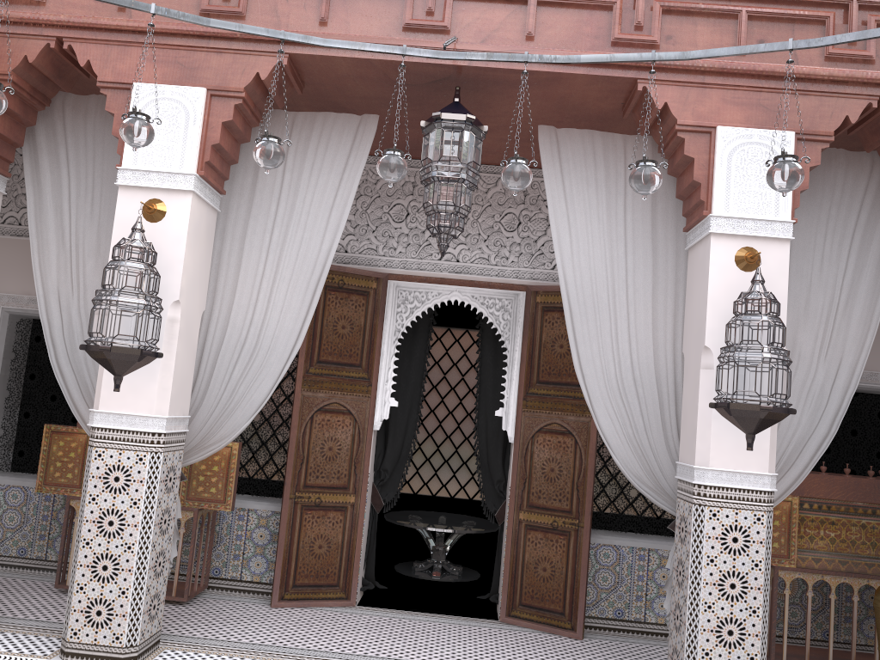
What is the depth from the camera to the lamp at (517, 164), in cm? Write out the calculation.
Opposite edges: (527, 70), (502, 181)
Real size parallel to the image plane ≈ 28.7 cm
Apparent size = √((527 - 502)² + (181 - 70)²) = 114 px
Focal length ≈ 760 px
Distance from the camera = focal length · real size / apparent size = 760 · 28.7 / 114 = 191.3 cm
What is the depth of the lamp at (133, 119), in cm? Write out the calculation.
Opposite edges: (154, 13), (119, 133)
Real size parallel to the image plane ≈ 30.5 cm
Apparent size = √((154 - 119)² + (133 - 13)²) = 125 px
Distance from the camera = focal length · real size / apparent size = 760 · 30.5 / 125 = 185.4 cm
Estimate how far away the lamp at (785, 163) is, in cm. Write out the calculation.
Opposite edges: (793, 59), (768, 184)
Real size parallel to the image plane ≈ 29.0 cm
Apparent size = √((793 - 768)² + (184 - 59)²) = 127 px
Distance from the camera = focal length · real size / apparent size = 760 · 29.0 / 127 = 173.5 cm
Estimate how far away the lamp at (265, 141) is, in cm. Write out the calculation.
Opposite edges: (283, 41), (253, 158)
Real size parallel to the image plane ≈ 30.4 cm
Apparent size = √((283 - 253)² + (158 - 41)²) = 121 px
Distance from the camera = focal length · real size / apparent size = 760 · 30.4 / 121 = 190.9 cm
